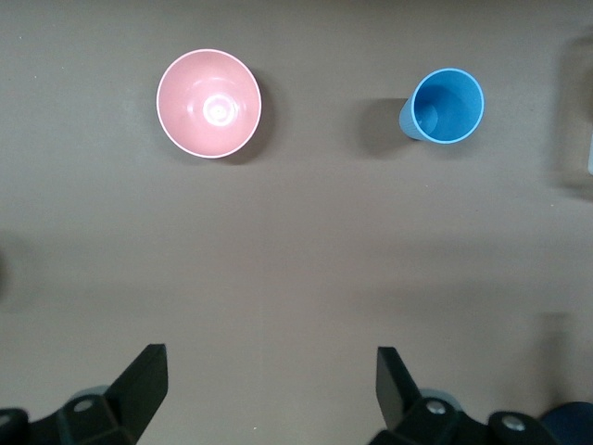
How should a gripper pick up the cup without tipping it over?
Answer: Lower the open jaws around its sides and close them gently before lifting straight up.
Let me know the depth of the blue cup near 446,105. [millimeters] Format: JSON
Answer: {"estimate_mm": 474}
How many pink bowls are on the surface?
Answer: There is one pink bowl.
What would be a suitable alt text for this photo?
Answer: A pink bowl and a blue cup on a plain grey surface, with dark gripper fingers at the bottom edge.
